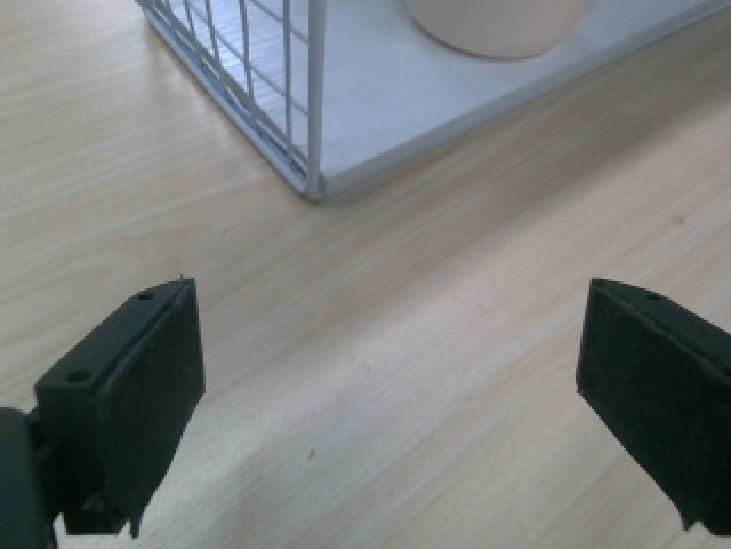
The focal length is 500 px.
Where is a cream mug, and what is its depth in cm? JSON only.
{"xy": [512, 28], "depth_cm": 21.3}
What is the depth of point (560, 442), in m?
0.148
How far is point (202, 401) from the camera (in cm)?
14.8
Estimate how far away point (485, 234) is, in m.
0.192
